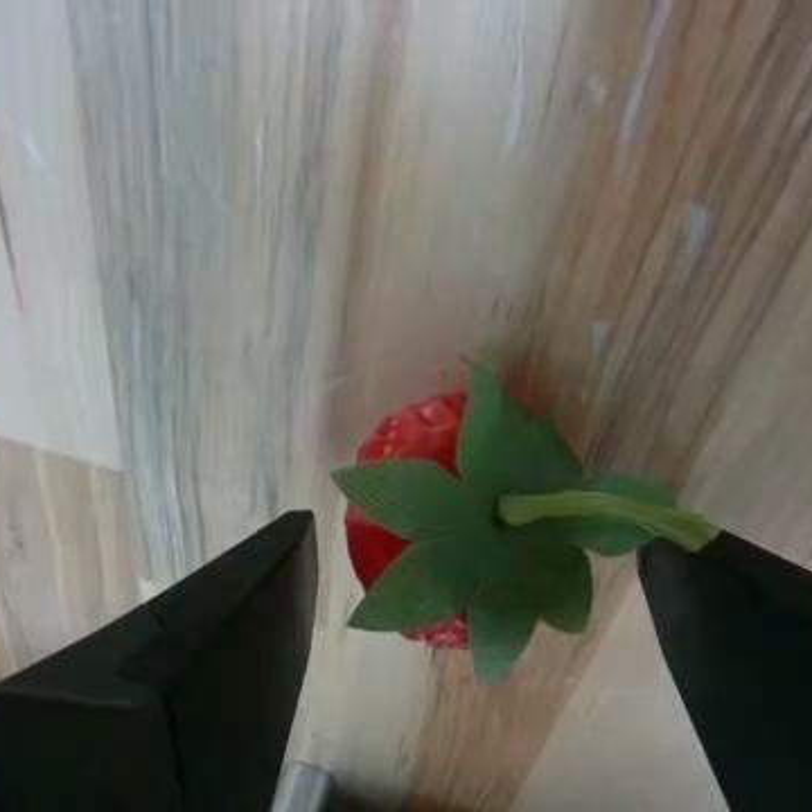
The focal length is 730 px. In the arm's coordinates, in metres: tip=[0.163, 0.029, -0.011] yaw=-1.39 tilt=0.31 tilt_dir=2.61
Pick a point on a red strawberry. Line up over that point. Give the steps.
Red strawberry: at (413, 436)
Going straight down, the gripper lands at: (476, 541)
Offset right in the image ~ -0.008 m
Offset up in the image ~ 0.025 m
Image right, in the arm's axes = (cos(yaw), sin(yaw)) = (cos(-1.39), sin(-1.39)) = (0.180, -0.984)
Image up, in the arm's axes = (-sin(yaw), cos(yaw)) = (0.984, 0.180)
Move = offset right * image right + offset up * image up = -0.008 * (0.180, -0.984) + 0.025 * (0.984, 0.180) = (0.023, 0.012) m
Target = tip + move = (0.163, 0.029) + (0.023, 0.012) = (0.186, 0.041) m
Distance to move = sqrt(0.023**2 + 0.012**2) = 0.026 m
Lined up already (within 0.02 m)? 0.026 >= 0.02, so no
